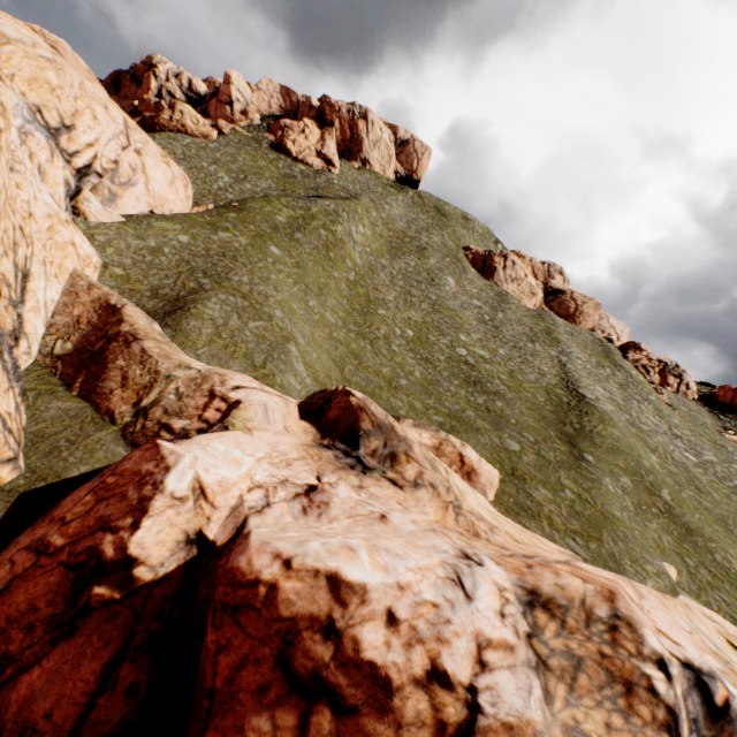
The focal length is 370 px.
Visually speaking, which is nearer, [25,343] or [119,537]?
[119,537]

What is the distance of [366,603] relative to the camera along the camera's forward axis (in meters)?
7.09

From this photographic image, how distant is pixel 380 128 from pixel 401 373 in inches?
2689

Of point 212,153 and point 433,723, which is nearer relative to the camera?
point 433,723

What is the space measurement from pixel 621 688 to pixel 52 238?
83.1 feet

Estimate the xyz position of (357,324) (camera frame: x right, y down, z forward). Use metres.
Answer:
(-0.97, -3.91, 32.53)

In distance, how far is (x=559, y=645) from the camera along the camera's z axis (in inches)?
328

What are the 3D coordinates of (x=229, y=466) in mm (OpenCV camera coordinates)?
(-4504, 3196, 11961)

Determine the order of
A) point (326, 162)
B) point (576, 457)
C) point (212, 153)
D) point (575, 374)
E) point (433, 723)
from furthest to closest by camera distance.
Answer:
point (326, 162) > point (212, 153) > point (575, 374) > point (576, 457) > point (433, 723)

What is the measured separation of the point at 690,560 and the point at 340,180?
67501 mm

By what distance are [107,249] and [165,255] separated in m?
3.14

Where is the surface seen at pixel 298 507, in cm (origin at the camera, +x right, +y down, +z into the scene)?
(-233, 465, 1234)

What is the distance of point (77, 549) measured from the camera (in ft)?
29.2

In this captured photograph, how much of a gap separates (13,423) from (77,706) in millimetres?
9416

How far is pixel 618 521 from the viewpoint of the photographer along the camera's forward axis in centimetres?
2252

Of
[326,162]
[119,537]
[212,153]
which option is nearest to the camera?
[119,537]

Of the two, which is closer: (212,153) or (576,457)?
(576,457)

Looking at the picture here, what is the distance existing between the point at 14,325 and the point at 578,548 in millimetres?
26981

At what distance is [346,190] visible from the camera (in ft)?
208

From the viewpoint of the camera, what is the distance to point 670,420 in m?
43.0

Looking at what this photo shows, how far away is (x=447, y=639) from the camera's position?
7.45m

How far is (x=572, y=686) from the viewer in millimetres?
7699

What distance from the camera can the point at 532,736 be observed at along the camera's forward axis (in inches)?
263
